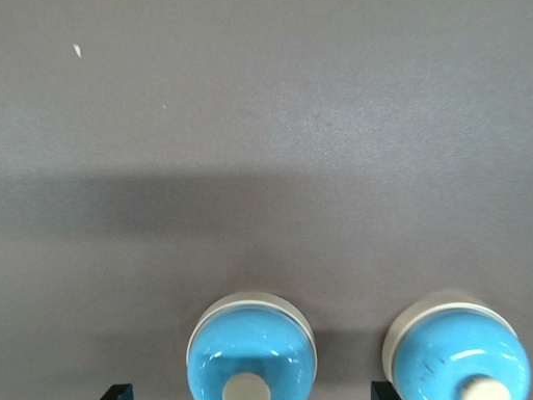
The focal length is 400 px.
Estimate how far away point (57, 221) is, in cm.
19.6
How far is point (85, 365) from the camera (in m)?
0.209
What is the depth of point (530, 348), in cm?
20.2
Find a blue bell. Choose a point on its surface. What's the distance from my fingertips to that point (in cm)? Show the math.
Where the fingertips would meet: at (252, 390), depth ~ 16.4 cm
Blue bell: at (250, 365), depth ~ 16.9 cm
Forward = object depth - fingertip depth = 16.9 - 16.4 = 0.5 cm
Right of the fingertips ~ -0.1 cm
Down from the fingertips ~ -0.9 cm
Total distance = sqrt(forward**2 + right**2 + down**2) = sqrt(0.5**2 + (-0.1)**2 + (-0.9)**2) = 1.0 cm
